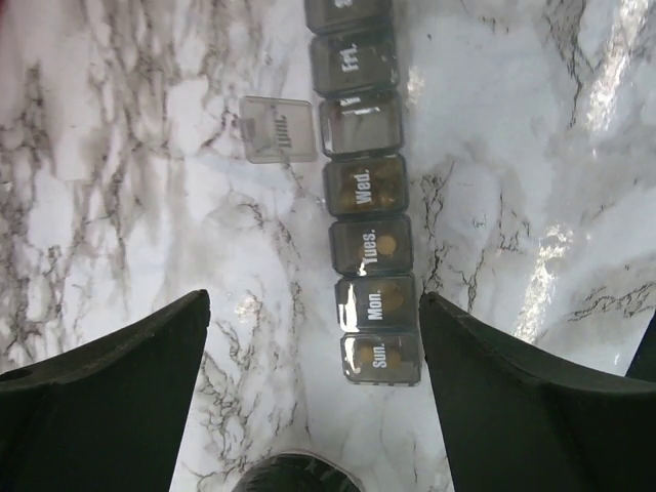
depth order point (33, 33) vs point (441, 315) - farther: Point (33, 33).
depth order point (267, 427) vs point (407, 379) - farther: Point (267, 427).
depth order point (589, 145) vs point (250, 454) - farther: Point (250, 454).
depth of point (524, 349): 91 millimeters.
